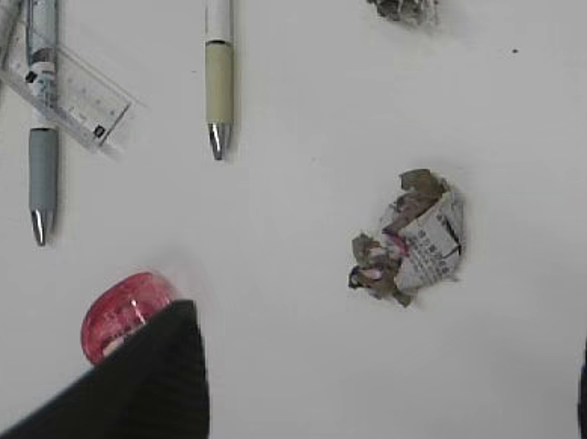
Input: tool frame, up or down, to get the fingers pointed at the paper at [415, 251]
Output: down
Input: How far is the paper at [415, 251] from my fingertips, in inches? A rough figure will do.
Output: approx 7 in
